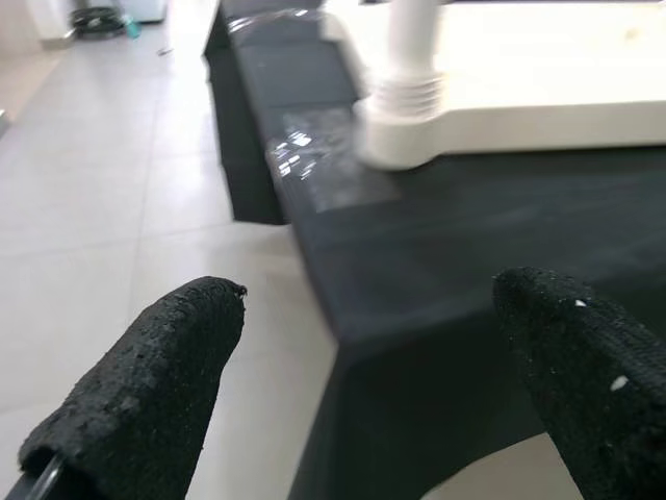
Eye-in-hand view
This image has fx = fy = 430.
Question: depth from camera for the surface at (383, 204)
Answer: approx. 9.4 inches

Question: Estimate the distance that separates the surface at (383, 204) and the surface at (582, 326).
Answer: approx. 6.9 inches

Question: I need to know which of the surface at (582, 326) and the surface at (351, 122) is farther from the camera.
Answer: the surface at (351, 122)

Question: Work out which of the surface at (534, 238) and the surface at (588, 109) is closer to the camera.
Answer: the surface at (534, 238)

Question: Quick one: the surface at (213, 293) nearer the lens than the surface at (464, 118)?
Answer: yep

